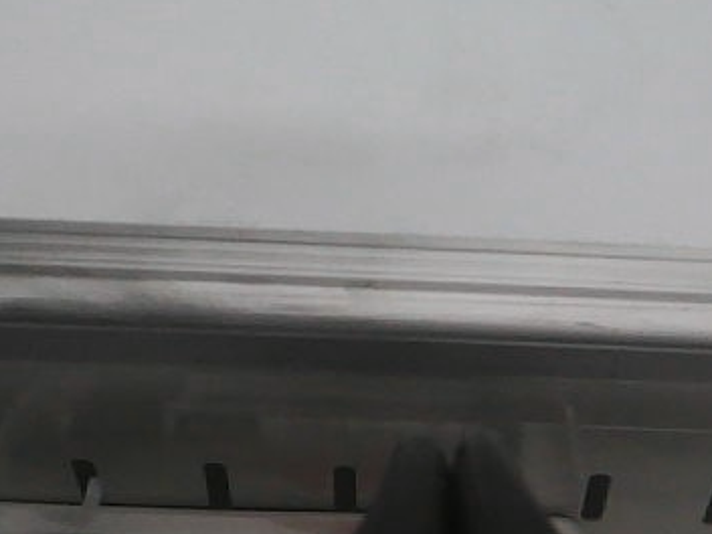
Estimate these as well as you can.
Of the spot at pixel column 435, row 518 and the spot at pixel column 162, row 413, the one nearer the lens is the spot at pixel column 435, row 518.
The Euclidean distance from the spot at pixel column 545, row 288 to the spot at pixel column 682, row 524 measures 15.8 centimeters.
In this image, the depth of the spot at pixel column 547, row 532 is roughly 8.8 centimeters.
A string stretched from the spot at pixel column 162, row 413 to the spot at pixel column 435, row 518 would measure 21.4 centimeters.
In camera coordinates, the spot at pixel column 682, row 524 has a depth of 31.2 centimeters.
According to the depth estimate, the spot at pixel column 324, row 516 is 32.9 centimeters from the camera.
